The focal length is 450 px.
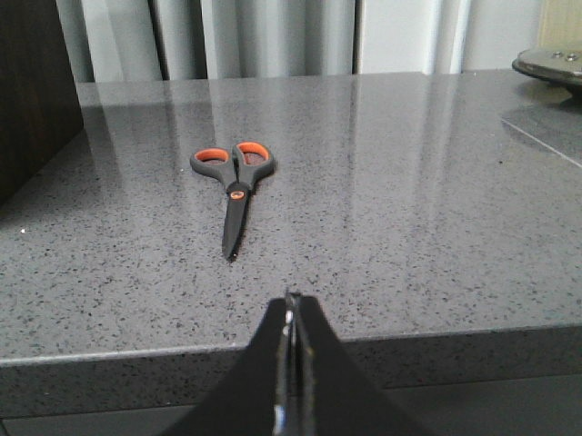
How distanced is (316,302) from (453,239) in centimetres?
23.8

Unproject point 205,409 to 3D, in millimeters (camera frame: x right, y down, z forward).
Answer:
(-12, 30, 68)

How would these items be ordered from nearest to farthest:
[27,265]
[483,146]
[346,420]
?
[346,420]
[27,265]
[483,146]

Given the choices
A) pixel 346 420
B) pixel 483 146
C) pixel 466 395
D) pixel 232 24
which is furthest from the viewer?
pixel 232 24

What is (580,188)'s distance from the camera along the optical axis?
0.390m

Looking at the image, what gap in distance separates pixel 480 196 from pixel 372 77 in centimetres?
44.9

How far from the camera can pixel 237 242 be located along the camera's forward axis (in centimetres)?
31.3

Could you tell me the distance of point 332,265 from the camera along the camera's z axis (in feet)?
0.960

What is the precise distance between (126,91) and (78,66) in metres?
0.130

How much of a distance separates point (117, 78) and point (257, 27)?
0.251 meters

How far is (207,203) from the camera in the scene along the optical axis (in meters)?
0.373

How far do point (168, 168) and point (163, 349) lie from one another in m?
0.238

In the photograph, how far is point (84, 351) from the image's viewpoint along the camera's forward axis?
9.02 inches

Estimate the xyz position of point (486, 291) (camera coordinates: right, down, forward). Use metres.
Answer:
(0.118, 0.050, 0.269)

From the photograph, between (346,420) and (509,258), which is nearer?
(346,420)

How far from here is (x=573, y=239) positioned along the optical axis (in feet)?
1.043

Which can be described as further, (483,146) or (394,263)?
(483,146)

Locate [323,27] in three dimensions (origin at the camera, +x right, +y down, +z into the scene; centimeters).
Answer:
(6.0, -30.8, 77.0)

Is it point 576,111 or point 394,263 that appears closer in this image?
point 394,263

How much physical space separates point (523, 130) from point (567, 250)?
10.44 inches

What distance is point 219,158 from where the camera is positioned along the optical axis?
1.477 ft

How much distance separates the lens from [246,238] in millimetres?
324

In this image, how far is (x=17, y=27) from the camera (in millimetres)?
382
